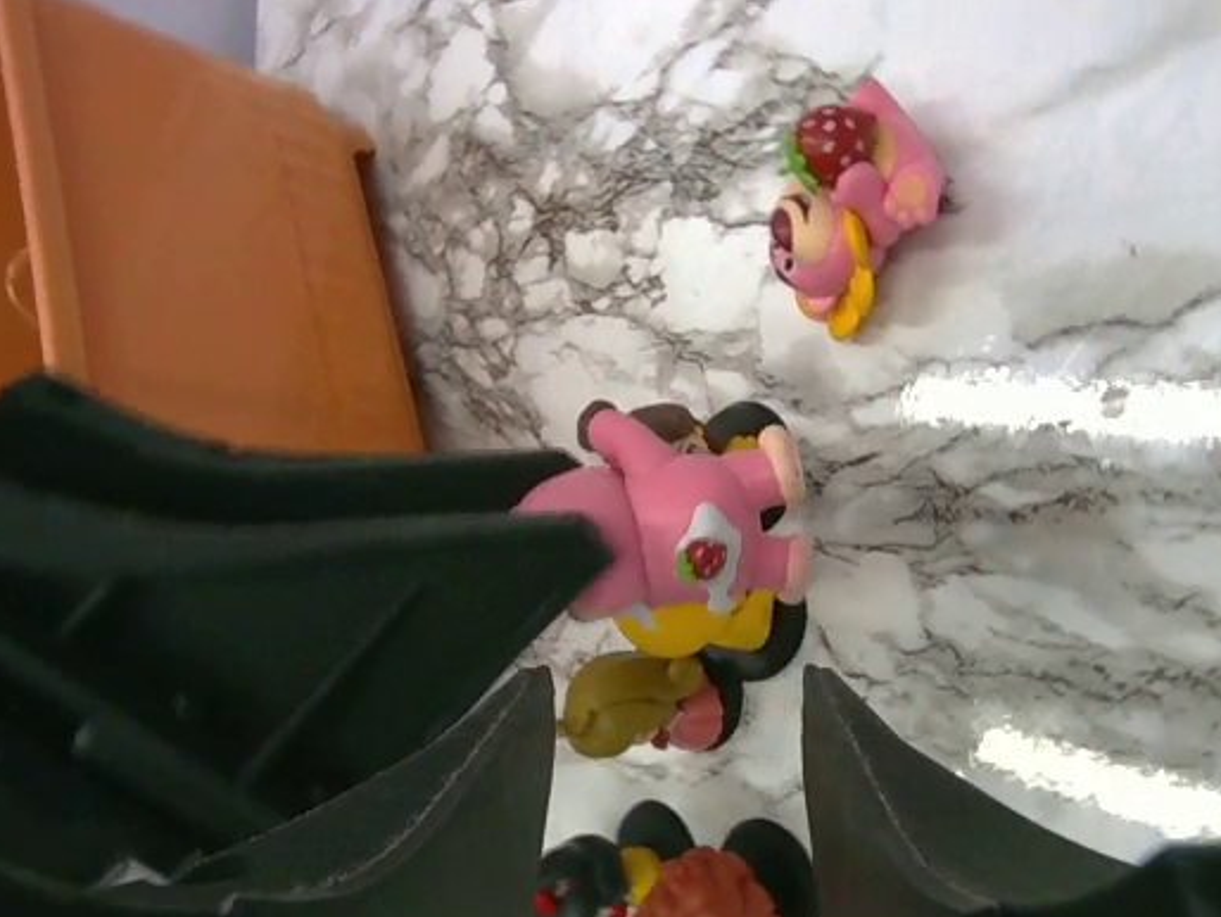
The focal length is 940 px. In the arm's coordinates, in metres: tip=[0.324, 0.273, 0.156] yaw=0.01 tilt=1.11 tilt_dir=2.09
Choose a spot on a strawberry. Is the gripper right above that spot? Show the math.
Strawberry: at (832, 136)
Where the gripper would land: (1058, 648)
Error right in the image ≈ -0.034 m
Error up in the image ≈ 0.133 m
Image right, in the arm's axes = (cos(yaw), sin(yaw)) = (cos(0.01), sin(0.01)) = (1.000, 0.010)
Image up, in the arm's axes = (-sin(yaw), cos(yaw)) = (-0.010, 1.000)
Move = error right × image right + error up × image up = -0.034 × (1.000, 0.010) + 0.133 × (-0.010, 1.000) = (-0.035, 0.133) m
New position = tip + move = (0.324, 0.273) + (-0.035, 0.133) = (0.289, 0.406) m
Distance to move = √((-0.035)² + 0.133²) = 0.138 m
Lined up (within 0.02 m)? 0.138 ≥ 0.02, so no
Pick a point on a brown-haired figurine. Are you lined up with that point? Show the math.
Brown-haired figurine: at (630, 699)
Where the gripper would land: (1058, 648)
Error right in the image ≈ -0.121 m
Error up in the image ≈ -0.018 m
Image right, in the arm's axes = (cos(yaw), sin(yaw)) = (cos(0.01), sin(0.01)) = (1.000, 0.010)
Image up, in the arm's axes = (-sin(yaw), cos(yaw)) = (-0.010, 1.000)
Move = error right × image right + error up × image up = -0.121 × (1.000, 0.010) + (-0.018) × (-0.010, 1.000) = (-0.121, -0.019) m
New position = tip + move = (0.324, 0.273) + (-0.121, -0.019) = (0.203, 0.254) m
Distance to move = √((-0.121)² + (-0.019)²) = 0.122 m
Lined up (within 0.02 m)? 0.122 ≥ 0.02, so no
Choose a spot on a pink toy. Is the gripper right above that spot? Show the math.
Pink toy: at (673, 514)
Where the gripper would land: (1058, 648)
Error right in the image ≈ -0.028 m
Error up in the image ≈ 0.031 m
Image right, in the arm's axes = (cos(yaw), sin(yaw)) = (cos(0.01), sin(0.01)) = (1.000, 0.010)
Image up, in the arm's axes = (-sin(yaw), cos(yaw)) = (-0.010, 1.000)
Move = error right × image right + error up × image up = -0.028 × (1.000, 0.010) + 0.031 × (-0.010, 1.000) = (-0.028, 0.031) m
New position = tip + move = (0.324, 0.273) + (-0.028, 0.031) = (0.296, 0.304) m
Distance to move = √((-0.028)² + 0.031²) = 0.042 m
Lined up (within 0.02 m)? 0.042 ≥ 0.02, so no
